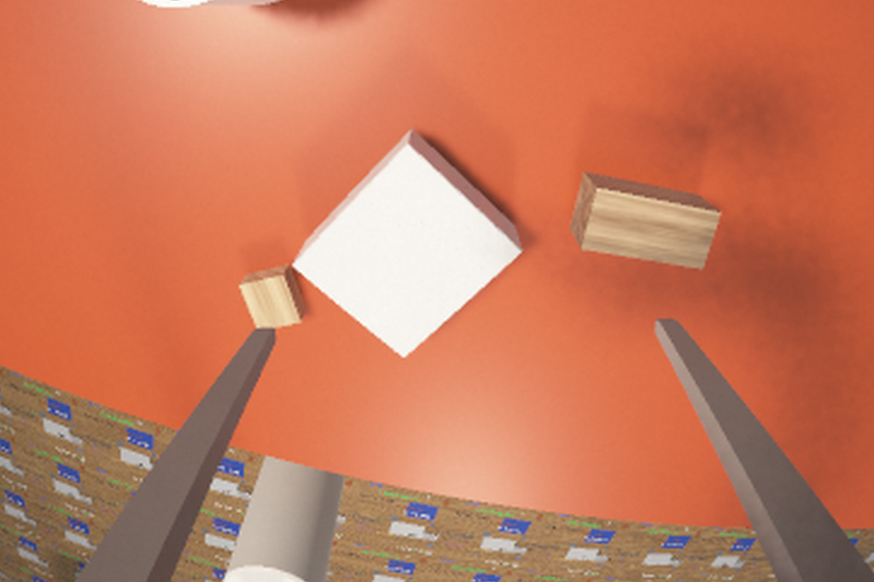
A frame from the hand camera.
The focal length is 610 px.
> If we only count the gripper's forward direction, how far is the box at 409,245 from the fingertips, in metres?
Approximately 0.161 m.
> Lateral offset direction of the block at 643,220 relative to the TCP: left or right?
Right.
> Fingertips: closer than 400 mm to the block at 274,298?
Yes.
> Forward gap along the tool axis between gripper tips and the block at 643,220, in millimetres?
Approximately 170 mm.
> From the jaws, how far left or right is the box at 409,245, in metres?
Left 0.027 m.
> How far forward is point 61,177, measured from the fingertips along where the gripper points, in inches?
Approximately 7.7 in.
